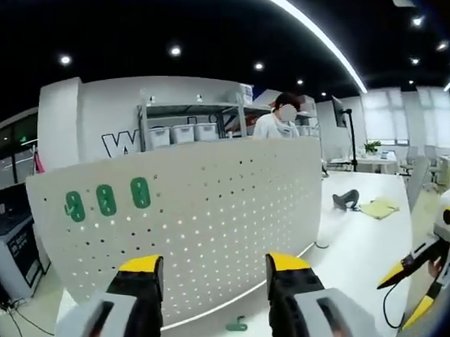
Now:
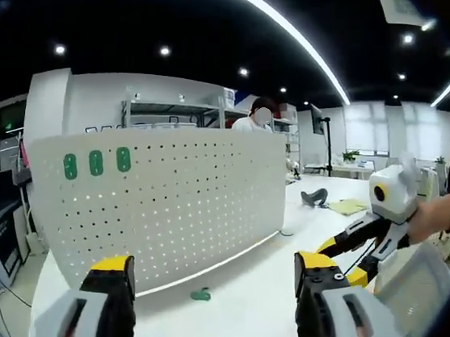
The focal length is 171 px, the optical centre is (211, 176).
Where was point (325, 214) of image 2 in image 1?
[357, 218]
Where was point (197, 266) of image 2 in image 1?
[231, 289]
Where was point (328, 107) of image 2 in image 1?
[346, 97]
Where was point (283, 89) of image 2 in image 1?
[300, 82]
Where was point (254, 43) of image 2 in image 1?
[266, 36]
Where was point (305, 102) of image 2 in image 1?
[323, 93]
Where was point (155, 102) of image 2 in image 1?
[172, 104]
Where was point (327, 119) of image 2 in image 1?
[349, 111]
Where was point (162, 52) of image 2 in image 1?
[173, 52]
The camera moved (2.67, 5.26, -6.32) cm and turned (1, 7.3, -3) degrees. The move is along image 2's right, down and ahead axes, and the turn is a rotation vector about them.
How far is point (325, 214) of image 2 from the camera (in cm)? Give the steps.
In image 1: (357, 218)
Lens distortion: too large to triangulate
Depth by eye ~ 69.9 cm
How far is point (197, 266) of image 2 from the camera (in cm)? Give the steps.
In image 1: (231, 289)
Lens distortion: too large to triangulate
Depth by eye ~ 39.6 cm
